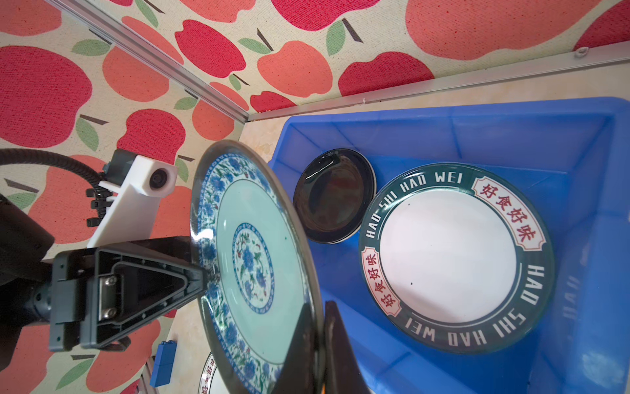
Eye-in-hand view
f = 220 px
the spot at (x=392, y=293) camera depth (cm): 26
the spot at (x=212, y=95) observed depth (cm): 66
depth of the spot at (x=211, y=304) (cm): 17
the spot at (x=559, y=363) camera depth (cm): 14
